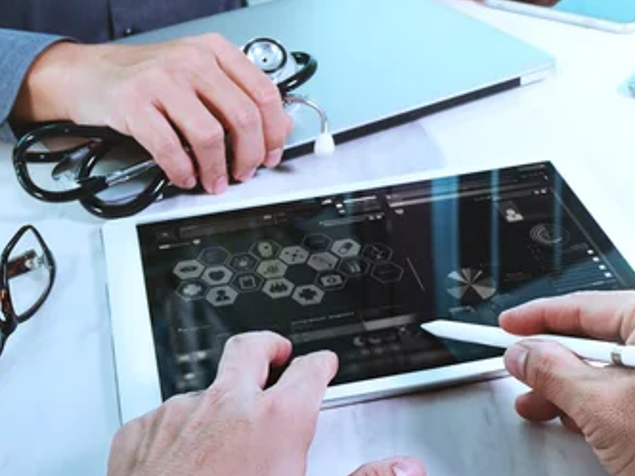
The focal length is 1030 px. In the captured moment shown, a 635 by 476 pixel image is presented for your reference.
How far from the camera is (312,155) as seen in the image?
0.87 metres

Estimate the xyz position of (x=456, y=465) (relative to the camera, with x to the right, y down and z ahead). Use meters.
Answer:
(0.08, 0.12, 0.55)

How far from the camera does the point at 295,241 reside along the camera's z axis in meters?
0.74

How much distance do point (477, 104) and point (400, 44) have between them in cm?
10

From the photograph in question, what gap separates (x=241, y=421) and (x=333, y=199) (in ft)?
0.89

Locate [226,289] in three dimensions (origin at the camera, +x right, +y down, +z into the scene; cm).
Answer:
(-6, 3, 69)

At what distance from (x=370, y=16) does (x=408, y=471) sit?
0.62 meters

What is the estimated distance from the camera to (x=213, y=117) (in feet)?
2.66

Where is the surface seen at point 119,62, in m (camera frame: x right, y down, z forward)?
(-0.16, -0.14, 0.87)

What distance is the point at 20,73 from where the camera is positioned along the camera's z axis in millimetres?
894

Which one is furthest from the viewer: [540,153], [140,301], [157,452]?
[540,153]

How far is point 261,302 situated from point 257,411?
0.14 m

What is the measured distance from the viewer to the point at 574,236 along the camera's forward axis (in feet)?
2.34

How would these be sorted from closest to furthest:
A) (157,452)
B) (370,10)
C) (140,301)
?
(157,452) → (140,301) → (370,10)

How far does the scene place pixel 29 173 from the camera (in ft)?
2.84

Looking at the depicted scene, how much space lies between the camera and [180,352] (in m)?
0.65

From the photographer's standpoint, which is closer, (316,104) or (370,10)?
(316,104)

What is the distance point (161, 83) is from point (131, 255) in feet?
0.51

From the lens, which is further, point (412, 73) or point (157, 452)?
point (412, 73)

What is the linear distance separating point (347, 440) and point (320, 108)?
0.37 m

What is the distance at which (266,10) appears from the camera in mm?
1077

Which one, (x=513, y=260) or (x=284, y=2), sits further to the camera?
(x=284, y=2)

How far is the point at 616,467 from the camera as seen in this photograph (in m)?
0.52
